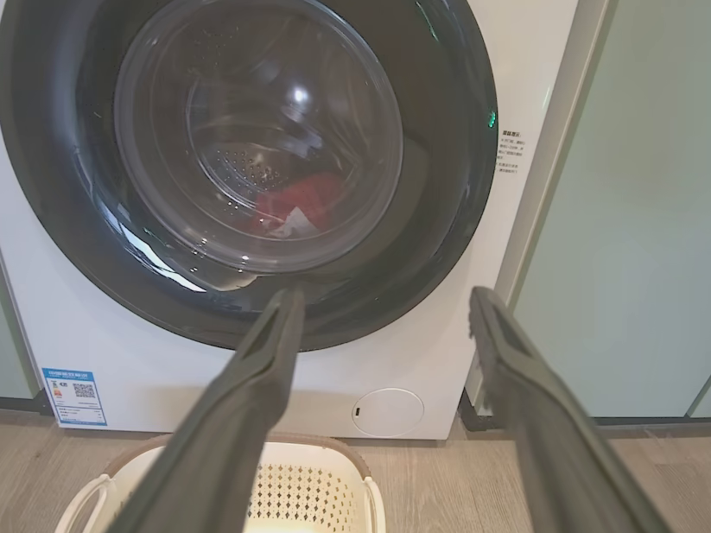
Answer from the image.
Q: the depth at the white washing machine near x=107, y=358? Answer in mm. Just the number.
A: 600
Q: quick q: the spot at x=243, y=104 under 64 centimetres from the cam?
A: yes
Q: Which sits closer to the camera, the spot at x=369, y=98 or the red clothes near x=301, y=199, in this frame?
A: spot at x=369, y=98
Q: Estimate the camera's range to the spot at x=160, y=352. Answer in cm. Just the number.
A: 59.6
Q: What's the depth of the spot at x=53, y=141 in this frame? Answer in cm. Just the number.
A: 43.2
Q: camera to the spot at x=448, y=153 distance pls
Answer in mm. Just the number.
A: 422
